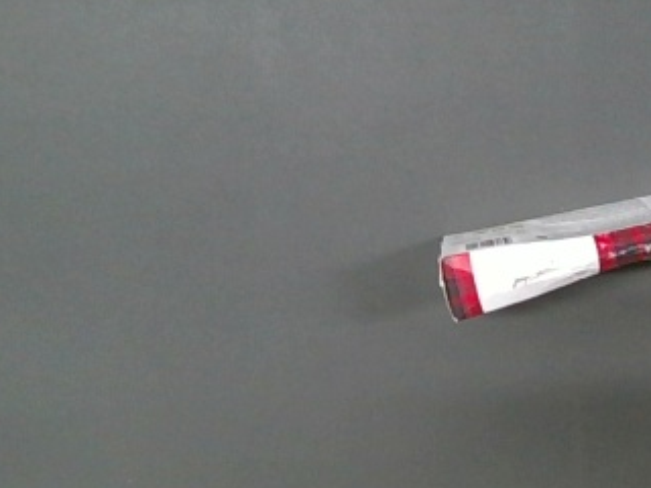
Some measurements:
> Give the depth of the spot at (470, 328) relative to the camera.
22.4 in.
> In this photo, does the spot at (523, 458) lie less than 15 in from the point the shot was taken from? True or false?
False.
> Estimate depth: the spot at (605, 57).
20.5 in.
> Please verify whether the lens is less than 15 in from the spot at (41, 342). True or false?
False.
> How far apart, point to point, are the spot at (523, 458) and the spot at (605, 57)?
11.8 in.
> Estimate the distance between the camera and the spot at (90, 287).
24.2 in.
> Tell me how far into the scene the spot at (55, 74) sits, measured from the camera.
23.3 in.
